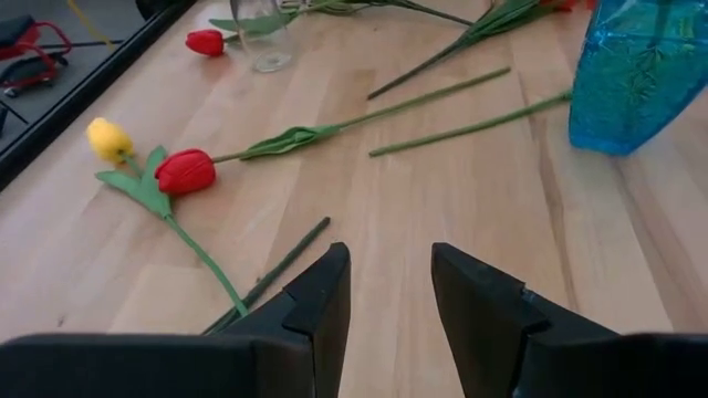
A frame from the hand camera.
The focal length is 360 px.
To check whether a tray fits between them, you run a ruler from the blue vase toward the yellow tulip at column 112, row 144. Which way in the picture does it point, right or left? Left.
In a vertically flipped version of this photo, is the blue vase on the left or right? Right.
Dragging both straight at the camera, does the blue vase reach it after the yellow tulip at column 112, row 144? No.
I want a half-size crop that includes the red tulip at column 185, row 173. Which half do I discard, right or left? Right.
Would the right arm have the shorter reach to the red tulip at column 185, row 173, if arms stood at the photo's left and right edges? No.
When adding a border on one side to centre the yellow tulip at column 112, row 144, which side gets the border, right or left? Left.
